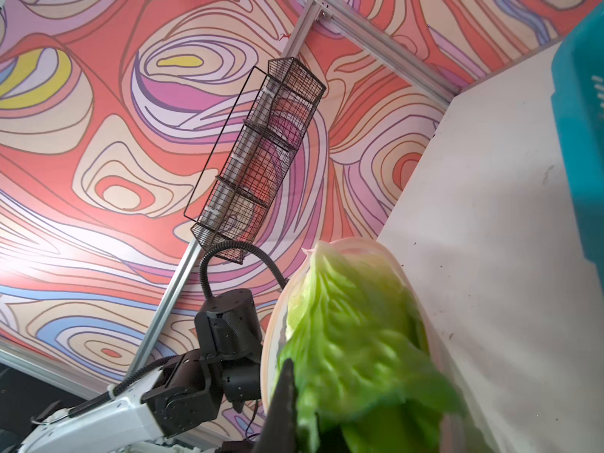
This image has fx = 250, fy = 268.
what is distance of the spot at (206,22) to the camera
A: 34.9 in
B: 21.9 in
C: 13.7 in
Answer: B
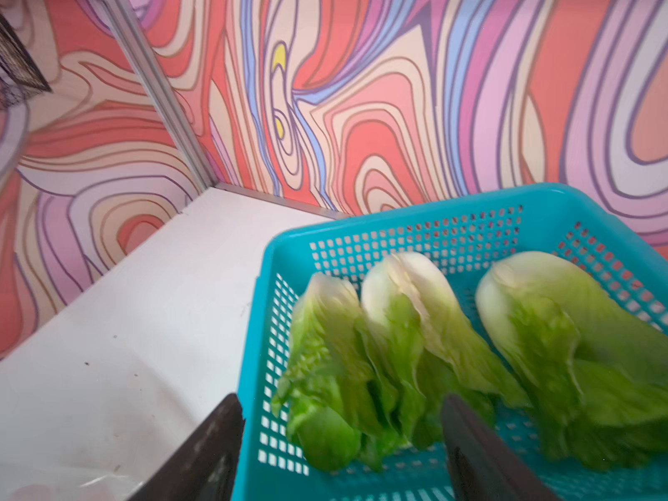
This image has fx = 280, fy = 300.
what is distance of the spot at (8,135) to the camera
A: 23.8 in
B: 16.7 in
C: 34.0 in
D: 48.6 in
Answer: B
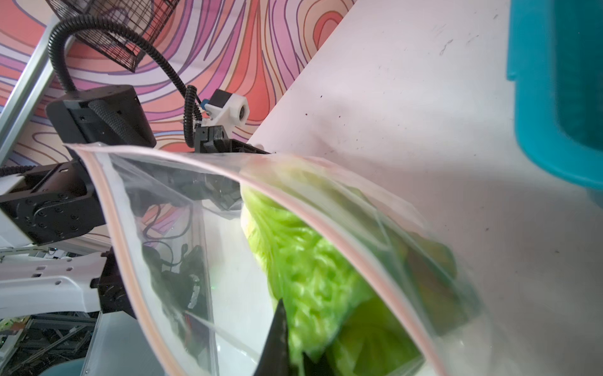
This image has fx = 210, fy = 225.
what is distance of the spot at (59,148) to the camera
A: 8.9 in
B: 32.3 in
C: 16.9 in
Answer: C
